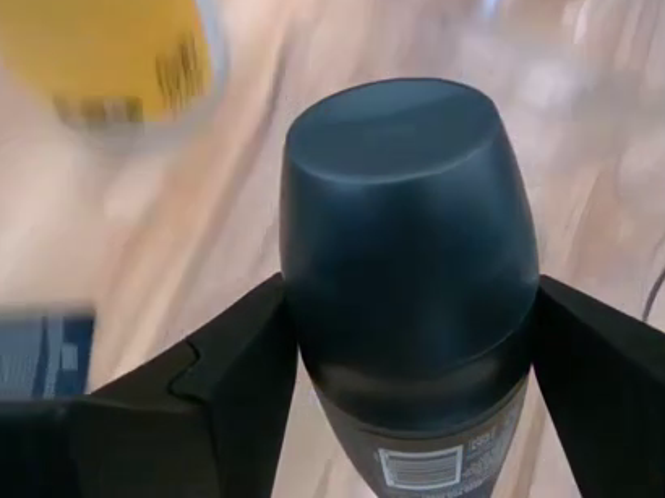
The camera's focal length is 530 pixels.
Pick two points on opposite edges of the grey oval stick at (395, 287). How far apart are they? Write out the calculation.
Actual size: about 4.1 cm
Endpoints: (287, 287), (537, 287)
Size in pixels = 537 - 287 = 250 px
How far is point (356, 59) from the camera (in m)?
0.323
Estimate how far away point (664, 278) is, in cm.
30.7
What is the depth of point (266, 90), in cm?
30.8
